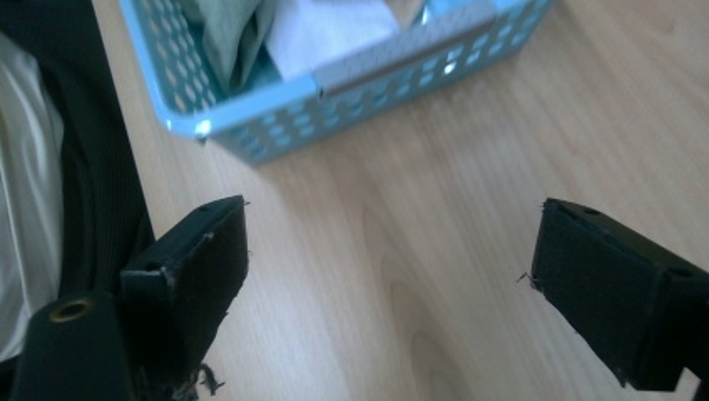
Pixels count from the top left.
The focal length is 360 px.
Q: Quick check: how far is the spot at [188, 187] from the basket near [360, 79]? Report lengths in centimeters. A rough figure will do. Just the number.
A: 14
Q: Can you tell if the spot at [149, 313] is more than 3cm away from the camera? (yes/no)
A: Yes
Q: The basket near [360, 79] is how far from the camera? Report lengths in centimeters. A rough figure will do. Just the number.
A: 15
